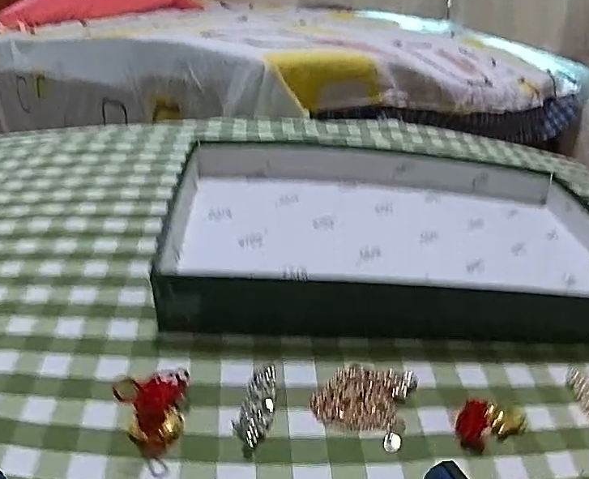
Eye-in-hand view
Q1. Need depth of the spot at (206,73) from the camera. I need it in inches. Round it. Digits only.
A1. 28

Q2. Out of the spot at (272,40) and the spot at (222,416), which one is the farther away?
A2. spot at (272,40)

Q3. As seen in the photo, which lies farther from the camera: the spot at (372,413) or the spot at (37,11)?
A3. spot at (37,11)

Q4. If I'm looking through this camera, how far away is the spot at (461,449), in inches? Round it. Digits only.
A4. 7

